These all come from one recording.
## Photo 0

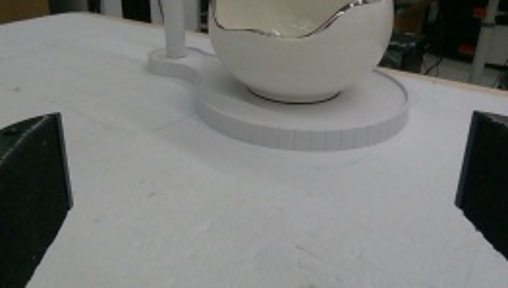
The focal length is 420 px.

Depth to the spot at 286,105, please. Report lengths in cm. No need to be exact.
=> 31 cm
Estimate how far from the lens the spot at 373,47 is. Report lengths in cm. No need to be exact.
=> 28 cm
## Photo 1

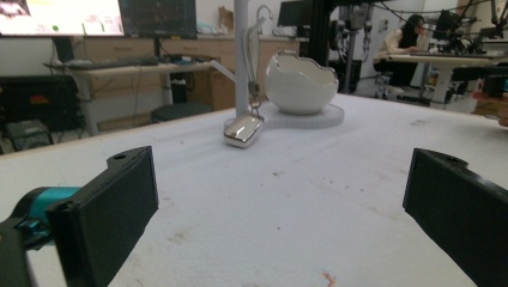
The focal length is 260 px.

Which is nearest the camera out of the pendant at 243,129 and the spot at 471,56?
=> the pendant at 243,129
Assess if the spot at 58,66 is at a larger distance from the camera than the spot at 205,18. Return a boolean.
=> false
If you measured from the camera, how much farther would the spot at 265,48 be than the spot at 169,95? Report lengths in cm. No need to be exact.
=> 101 cm
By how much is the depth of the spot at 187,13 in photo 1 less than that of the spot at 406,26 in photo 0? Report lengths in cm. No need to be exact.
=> 73 cm
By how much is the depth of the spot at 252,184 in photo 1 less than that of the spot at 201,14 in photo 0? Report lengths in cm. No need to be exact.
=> 288 cm
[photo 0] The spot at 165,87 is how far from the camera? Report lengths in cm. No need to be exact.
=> 38 cm
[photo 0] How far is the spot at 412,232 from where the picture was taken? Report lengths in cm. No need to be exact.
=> 21 cm
